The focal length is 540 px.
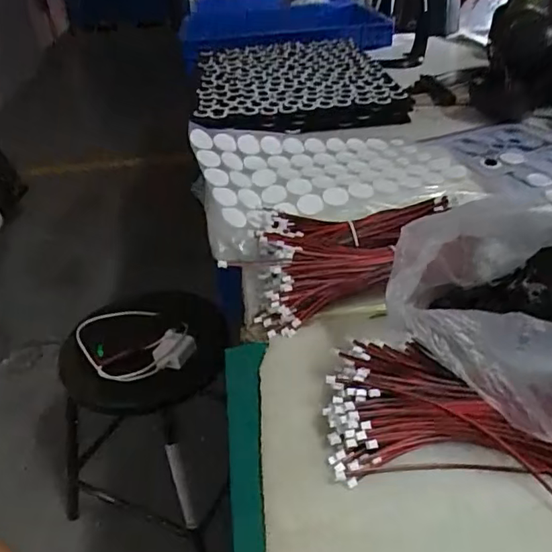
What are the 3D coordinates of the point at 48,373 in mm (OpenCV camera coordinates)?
(-677, 289, 1597)

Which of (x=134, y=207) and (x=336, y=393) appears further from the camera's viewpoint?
(x=134, y=207)

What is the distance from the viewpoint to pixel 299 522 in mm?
333

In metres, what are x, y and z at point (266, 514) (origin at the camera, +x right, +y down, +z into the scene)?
(-0.006, 0.151, 0.340)

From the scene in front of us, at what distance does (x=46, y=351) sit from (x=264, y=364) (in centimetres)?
138.1

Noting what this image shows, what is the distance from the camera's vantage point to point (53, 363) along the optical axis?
5.278 feet

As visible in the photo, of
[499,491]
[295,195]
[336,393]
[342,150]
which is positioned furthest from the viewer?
[342,150]

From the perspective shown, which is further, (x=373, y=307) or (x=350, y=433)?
(x=373, y=307)

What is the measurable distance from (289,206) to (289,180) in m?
0.045

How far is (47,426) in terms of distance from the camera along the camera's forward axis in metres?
1.490

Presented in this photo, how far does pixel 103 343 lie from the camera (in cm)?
99.9

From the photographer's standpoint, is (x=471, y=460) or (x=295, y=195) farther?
(x=295, y=195)

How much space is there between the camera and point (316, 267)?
1.554 feet

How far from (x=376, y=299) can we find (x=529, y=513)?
0.691ft

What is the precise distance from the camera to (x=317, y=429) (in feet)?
1.270

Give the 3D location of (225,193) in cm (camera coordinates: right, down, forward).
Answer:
(-5.5, -8.9, 58.4)

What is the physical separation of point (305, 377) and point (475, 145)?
1.751 ft

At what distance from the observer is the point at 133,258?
1.704 meters

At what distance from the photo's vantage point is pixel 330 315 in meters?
0.494

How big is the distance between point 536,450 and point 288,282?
0.228 m

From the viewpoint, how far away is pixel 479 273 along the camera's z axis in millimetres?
446

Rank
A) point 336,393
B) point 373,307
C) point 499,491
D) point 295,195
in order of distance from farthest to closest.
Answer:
point 295,195, point 373,307, point 336,393, point 499,491

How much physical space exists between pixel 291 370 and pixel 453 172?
341 millimetres
